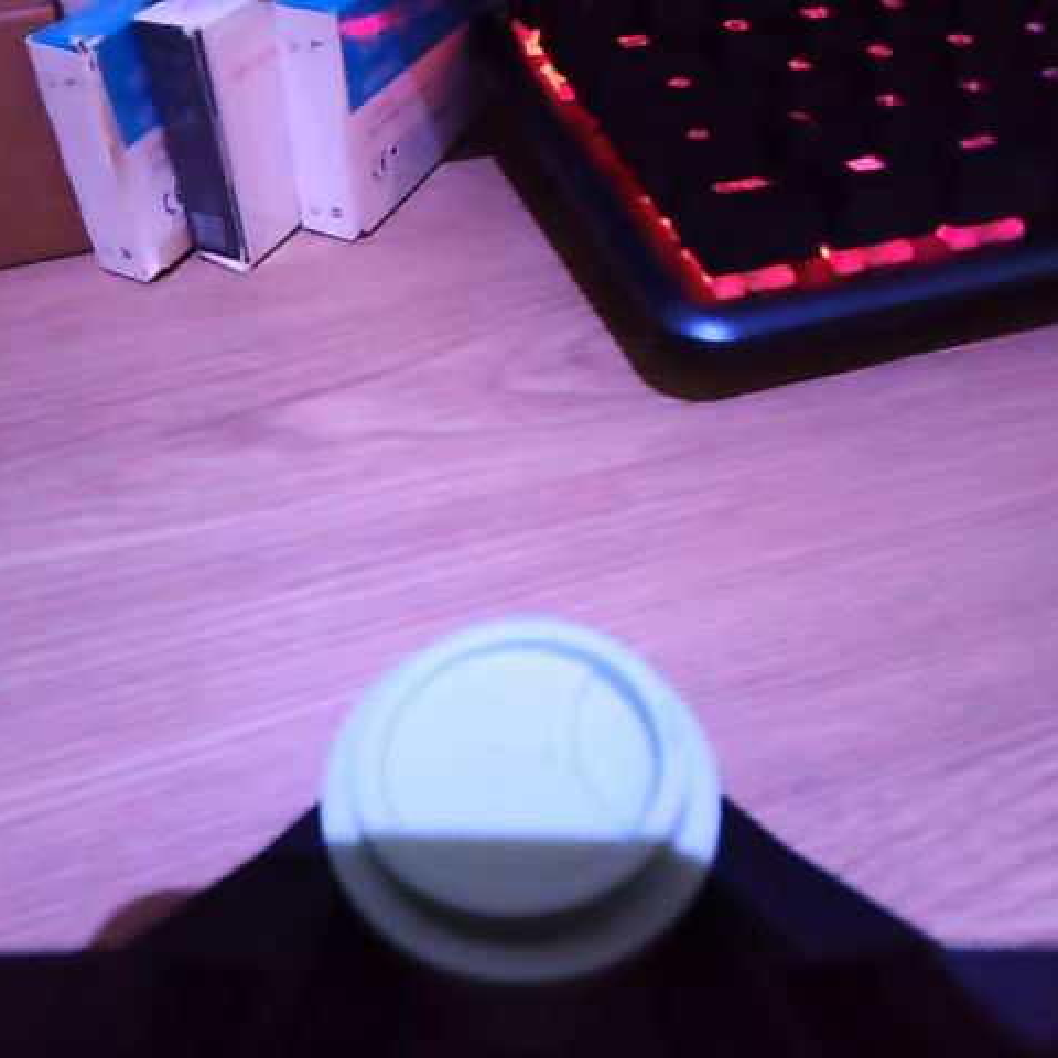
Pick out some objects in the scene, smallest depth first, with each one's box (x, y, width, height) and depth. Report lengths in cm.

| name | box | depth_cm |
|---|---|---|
| blue and white box | [26, 0, 166, 280] | 19.2 |
| blue and white box | [276, 0, 209, 240] | 22.3 |

